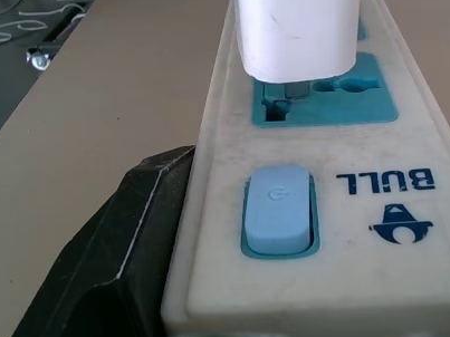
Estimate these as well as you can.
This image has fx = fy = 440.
The width of the switch is 1.0 centimetres.
As the crow flies, the long white power strip at (386, 281) to the switch at (277, 220) is 1.9 centimetres.
